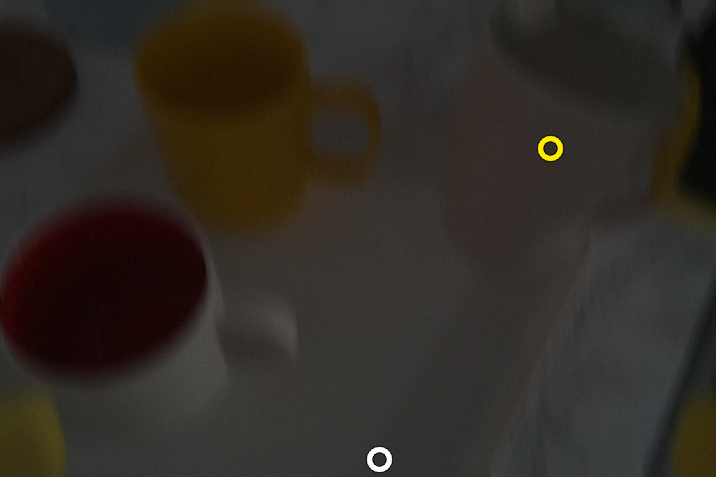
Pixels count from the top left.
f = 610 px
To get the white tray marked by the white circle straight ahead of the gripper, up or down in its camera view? down
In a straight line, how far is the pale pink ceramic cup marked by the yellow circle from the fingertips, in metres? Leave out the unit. 0.155
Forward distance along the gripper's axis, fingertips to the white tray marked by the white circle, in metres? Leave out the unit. 0.127
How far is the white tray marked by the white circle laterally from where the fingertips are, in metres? right 0.005
